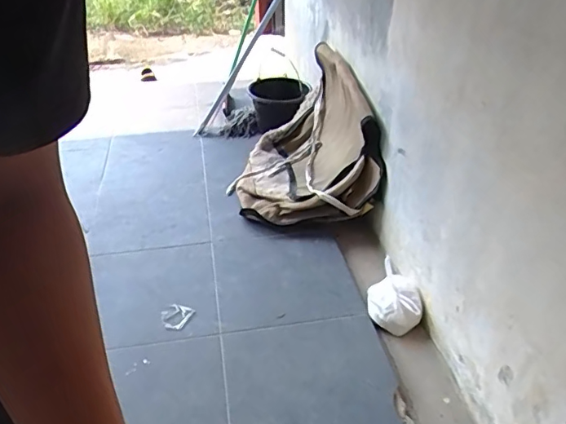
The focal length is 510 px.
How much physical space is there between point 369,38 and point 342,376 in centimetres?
91.8

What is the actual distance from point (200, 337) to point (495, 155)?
31.35 inches

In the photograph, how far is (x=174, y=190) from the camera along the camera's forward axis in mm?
1848

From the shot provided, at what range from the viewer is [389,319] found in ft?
4.144

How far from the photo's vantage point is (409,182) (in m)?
1.311

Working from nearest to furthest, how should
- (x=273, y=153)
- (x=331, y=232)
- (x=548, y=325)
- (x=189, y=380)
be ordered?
(x=548, y=325), (x=189, y=380), (x=331, y=232), (x=273, y=153)

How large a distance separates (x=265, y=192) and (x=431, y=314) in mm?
705

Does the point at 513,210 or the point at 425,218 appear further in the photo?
the point at 425,218

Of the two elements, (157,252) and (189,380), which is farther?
(157,252)

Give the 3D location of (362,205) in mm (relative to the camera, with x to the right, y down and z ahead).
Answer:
(238, -18, 1520)

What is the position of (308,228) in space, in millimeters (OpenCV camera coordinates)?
(81, 53, 1609)

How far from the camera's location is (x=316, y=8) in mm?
1894

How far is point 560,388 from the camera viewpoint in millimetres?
808

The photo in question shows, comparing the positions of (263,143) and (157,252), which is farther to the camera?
(263,143)

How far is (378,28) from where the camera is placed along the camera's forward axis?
53.42 inches

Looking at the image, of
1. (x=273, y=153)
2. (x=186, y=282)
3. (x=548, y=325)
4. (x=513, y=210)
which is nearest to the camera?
(x=548, y=325)

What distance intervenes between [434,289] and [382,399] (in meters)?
0.292

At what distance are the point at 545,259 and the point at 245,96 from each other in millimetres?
1517

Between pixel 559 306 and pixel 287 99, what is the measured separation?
4.586 ft

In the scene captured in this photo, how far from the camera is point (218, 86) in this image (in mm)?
2495

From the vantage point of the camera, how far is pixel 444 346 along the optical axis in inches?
46.48

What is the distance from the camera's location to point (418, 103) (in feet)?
3.962

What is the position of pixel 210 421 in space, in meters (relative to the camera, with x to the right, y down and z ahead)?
(-0.151, 0.441, 1.065)
